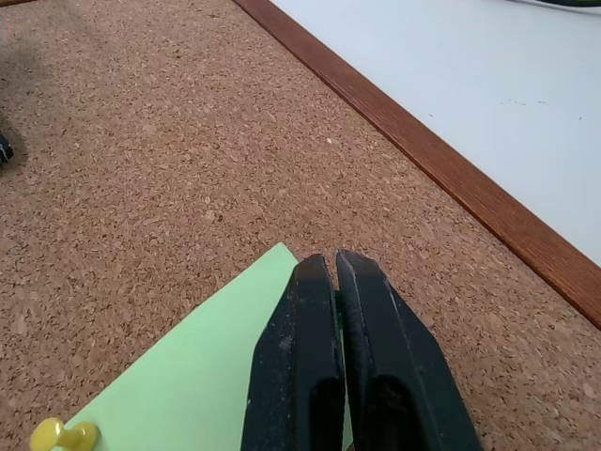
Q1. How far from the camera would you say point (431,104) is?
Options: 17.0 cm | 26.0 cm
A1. 17.0 cm

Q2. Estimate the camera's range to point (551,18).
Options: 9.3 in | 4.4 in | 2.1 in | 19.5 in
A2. 9.3 in

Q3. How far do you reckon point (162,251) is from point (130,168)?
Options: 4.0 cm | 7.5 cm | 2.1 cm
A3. 4.0 cm

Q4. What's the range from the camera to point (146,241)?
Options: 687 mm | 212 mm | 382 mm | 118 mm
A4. 118 mm

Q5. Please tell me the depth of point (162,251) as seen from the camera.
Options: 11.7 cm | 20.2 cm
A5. 11.7 cm

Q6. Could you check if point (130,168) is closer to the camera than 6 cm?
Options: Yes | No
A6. No

